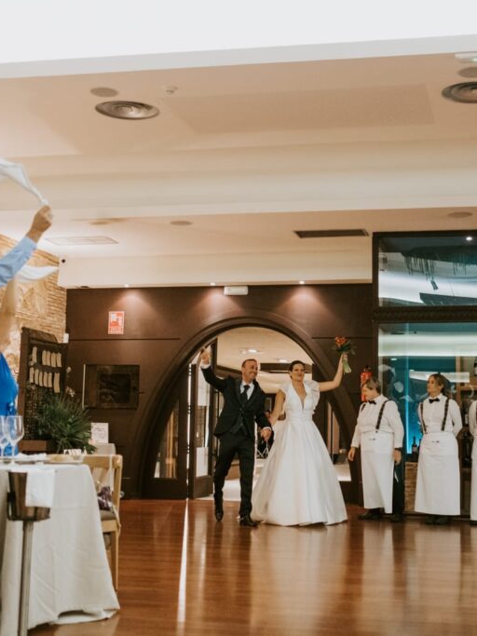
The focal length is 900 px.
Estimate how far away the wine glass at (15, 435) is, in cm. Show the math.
Endpoints: (14, 415), (17, 455)
True span ≈ 19.1 cm
Apparent span = √((17 - 14)² + (455 - 415)²) = 40 px
Distance = focal length × true span / apparent span = 900 × 19.1 / 40 = 429.8 cm
